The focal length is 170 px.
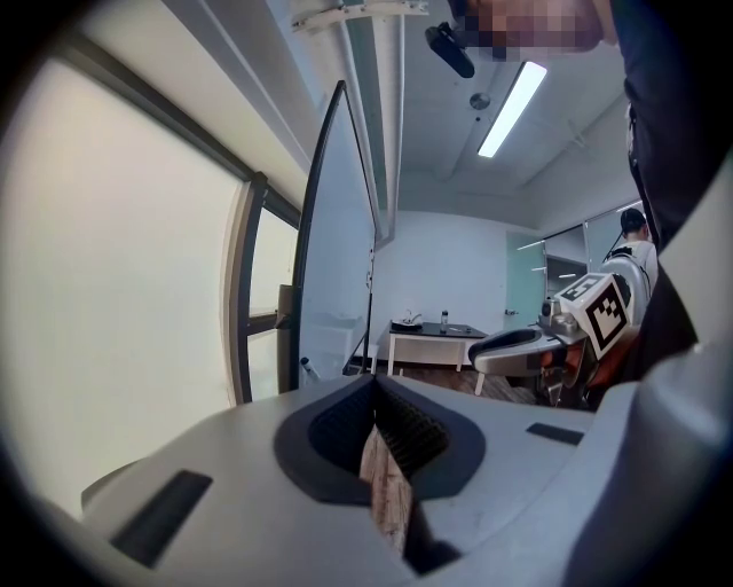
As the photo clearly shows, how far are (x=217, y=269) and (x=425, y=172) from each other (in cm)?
305.6

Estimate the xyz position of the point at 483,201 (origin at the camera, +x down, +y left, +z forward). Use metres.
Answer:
(-1.468, -1.889, 2.335)

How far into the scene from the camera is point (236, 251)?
78.7cm

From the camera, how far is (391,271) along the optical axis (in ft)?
8.20

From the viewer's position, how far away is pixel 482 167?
7.000ft

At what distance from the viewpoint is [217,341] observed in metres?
0.72

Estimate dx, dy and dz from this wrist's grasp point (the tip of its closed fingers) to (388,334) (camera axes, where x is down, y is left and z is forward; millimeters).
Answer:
(582, -294, 2372)

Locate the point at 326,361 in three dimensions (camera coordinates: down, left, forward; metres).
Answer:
(0.185, 0.108, 0.427)

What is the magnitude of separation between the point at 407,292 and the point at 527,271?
2097 mm

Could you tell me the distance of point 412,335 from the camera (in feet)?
5.98

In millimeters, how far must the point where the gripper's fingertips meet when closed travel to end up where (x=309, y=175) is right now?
339

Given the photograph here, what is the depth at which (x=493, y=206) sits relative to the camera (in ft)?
7.61

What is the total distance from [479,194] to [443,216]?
31.53 inches

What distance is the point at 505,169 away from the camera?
78.36 inches

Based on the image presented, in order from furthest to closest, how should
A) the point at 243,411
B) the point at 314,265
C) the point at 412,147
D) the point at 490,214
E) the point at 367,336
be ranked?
the point at 490,214, the point at 412,147, the point at 367,336, the point at 314,265, the point at 243,411

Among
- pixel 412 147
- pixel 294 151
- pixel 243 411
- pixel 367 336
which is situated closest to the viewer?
pixel 243 411

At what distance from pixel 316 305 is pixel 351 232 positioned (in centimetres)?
35.7

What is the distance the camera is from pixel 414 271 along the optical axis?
2.45 metres

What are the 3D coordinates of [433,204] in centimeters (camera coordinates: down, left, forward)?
(-134.1, -101.3, 243.4)

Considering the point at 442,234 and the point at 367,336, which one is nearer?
the point at 367,336

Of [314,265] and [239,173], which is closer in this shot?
[314,265]

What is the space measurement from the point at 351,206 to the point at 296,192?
2.382 ft

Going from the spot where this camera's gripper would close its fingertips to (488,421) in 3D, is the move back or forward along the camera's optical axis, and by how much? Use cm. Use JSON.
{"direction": "back", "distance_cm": 6.0}

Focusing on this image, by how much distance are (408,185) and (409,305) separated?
74.92 inches

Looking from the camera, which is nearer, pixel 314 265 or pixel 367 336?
pixel 314 265

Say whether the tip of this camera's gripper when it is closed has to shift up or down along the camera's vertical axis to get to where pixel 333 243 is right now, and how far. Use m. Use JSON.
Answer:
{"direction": "up", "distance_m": 0.175}

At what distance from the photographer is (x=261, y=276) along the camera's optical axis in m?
1.02
